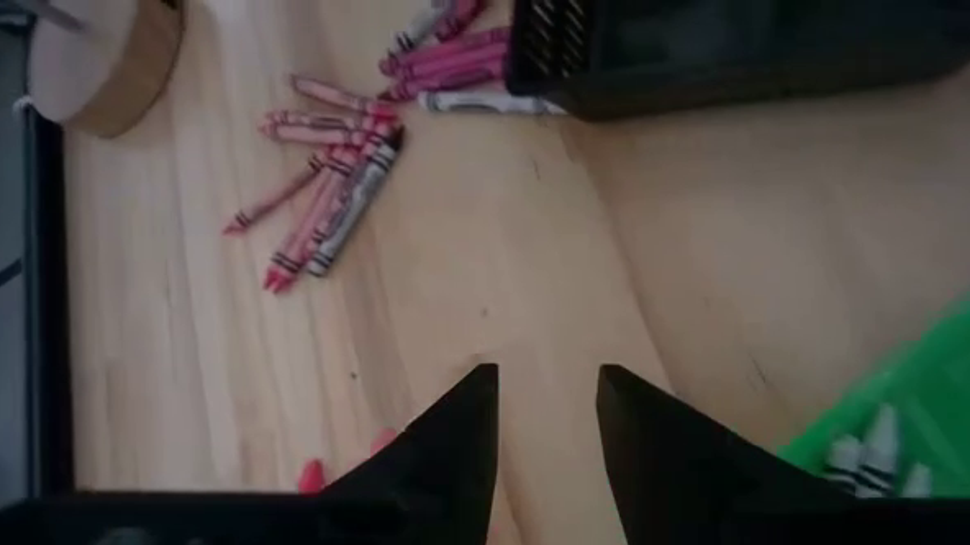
If the end effector should aim straight at the white-grey crayon at (874, 477), what in-plane move is needed? Answer in a sentence. To line the gripper up with the white-grey crayon at (874, 477), it should move 104 millimetres right and 52 millimetres down.
If I want the fingers aimed exactly at the grey crayon at (379, 166), how do I shift them without going forward? Answer in a sentence. The lateral and vertical move bringing the gripper in line with the grey crayon at (379, 166) is 77 millimetres left and 26 millimetres up.
Which way is the green tray at (951, 382) from the fingertips, left or right, and how far? Answer in a sentence. Taken left-right from the claw, the green tray at (951, 382) is located 129 millimetres right.
